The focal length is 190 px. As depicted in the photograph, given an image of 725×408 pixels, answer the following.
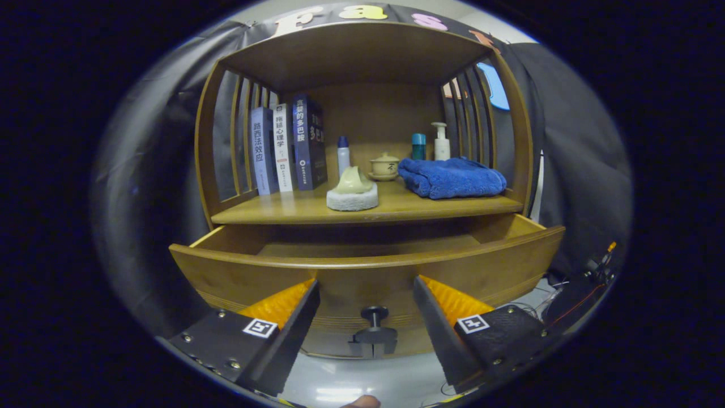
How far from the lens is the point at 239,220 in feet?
0.792

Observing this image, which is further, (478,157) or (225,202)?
(478,157)

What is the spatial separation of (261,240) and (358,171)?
281mm

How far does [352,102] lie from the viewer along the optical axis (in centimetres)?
48.1

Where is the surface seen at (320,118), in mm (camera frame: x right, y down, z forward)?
(-131, -306, 458)

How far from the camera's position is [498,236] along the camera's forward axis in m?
0.277

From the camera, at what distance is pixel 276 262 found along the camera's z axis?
139 mm

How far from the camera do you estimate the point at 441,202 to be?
267 mm

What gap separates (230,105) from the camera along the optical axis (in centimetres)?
44.9

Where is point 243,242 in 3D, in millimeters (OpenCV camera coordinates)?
(-236, 68, 298)

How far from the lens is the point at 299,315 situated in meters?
0.089

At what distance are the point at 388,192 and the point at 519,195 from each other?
9.79 inches

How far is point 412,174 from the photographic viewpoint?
0.330 metres

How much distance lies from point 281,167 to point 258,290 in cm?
33.7

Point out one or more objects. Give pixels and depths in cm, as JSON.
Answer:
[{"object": "drawer", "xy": [362, 266], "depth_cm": 13.7}, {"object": "shelf", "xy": [294, 212], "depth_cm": 25.3}, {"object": "sponge", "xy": [353, 191], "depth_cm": 24.3}, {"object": "blue towel", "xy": [451, 177], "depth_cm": 26.3}, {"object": "knob", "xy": [375, 314], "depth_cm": 14.2}]

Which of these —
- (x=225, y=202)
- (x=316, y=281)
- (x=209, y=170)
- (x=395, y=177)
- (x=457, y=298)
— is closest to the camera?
(x=457, y=298)

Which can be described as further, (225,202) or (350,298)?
(225,202)

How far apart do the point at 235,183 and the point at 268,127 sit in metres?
0.171
